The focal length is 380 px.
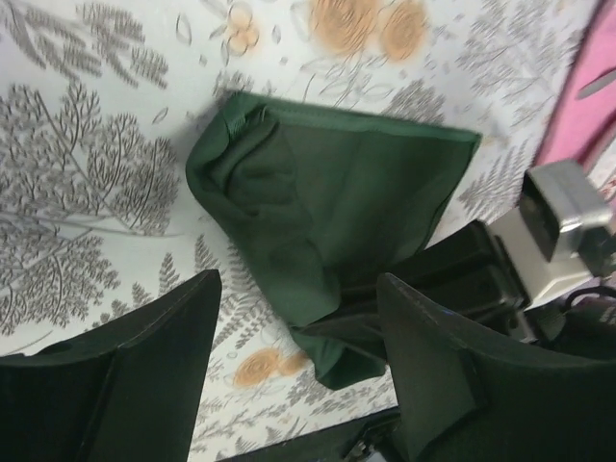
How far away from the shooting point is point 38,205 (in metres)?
0.136

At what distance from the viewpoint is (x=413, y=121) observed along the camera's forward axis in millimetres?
228

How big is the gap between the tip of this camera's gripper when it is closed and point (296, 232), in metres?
0.047

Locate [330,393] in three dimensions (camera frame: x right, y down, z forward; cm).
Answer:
(3.1, 16.5, 39.2)

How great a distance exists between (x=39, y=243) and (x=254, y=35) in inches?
4.57

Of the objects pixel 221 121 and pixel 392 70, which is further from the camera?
pixel 392 70

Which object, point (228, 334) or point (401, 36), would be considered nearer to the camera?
point (401, 36)

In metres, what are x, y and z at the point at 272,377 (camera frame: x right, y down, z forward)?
(-0.022, 0.116, 0.304)

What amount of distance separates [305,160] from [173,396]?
0.130 m

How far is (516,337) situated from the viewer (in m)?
0.202

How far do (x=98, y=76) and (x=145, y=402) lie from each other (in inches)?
4.16

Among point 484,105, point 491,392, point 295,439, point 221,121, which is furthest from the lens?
point 295,439

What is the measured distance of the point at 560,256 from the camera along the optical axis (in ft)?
0.640

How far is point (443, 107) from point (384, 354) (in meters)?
0.167

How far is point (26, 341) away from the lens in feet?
0.533

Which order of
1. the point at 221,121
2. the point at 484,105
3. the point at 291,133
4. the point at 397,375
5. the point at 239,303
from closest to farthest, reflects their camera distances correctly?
1. the point at 397,375
2. the point at 221,121
3. the point at 291,133
4. the point at 239,303
5. the point at 484,105

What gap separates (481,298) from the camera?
0.204 meters

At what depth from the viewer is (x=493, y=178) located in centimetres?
34.0

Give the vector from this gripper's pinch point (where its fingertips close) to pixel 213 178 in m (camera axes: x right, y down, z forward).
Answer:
(-0.036, -0.042, 0.011)

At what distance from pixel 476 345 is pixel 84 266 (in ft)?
0.500

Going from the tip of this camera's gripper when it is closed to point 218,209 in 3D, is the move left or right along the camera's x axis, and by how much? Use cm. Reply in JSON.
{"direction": "left", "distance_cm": 3.5}

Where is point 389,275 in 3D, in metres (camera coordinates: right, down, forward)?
(0.032, 0.015, 0.136)

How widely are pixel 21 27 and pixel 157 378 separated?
0.107 meters

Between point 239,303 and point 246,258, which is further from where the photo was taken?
point 239,303

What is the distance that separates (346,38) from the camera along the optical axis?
0.173 m

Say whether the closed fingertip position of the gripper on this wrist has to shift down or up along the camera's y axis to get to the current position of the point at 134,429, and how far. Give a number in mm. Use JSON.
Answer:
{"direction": "down", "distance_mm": 21}

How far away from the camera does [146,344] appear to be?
0.264ft
